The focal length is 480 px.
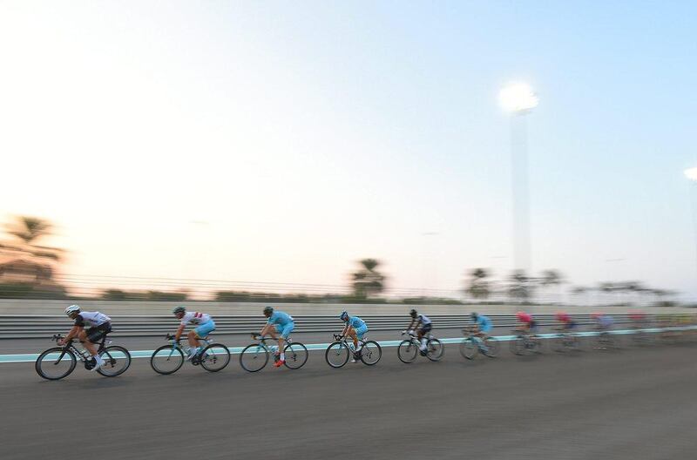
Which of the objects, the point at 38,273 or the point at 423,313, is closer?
the point at 38,273

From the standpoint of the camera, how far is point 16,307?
57.6 ft

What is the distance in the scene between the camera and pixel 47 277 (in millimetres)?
22828

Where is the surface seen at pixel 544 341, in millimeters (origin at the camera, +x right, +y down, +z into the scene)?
(7748, 4415, 18859)

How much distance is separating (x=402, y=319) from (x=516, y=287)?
1448 centimetres

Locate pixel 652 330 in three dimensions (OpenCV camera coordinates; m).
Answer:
(13.10, 4.34, 20.64)

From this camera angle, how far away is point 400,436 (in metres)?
5.52

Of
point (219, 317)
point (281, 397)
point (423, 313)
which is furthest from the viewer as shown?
point (423, 313)

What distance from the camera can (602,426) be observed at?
6.12m

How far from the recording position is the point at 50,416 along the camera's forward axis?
19.9ft

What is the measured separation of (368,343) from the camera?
12172 millimetres

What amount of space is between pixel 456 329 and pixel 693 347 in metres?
10.1

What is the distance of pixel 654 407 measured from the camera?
292 inches

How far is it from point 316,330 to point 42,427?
16.8 meters

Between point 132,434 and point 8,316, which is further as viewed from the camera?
point 8,316

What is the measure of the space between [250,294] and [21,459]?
20.9 meters

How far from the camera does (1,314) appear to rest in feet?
55.8

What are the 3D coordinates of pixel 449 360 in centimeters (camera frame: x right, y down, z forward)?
(279, 362, 1328)

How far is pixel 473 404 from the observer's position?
7.31m

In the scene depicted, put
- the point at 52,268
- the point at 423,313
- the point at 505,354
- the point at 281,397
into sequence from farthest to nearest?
the point at 423,313 → the point at 52,268 → the point at 505,354 → the point at 281,397

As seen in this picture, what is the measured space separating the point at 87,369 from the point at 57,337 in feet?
2.88

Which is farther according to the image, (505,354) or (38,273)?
(38,273)

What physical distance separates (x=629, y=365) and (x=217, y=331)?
46.8 feet
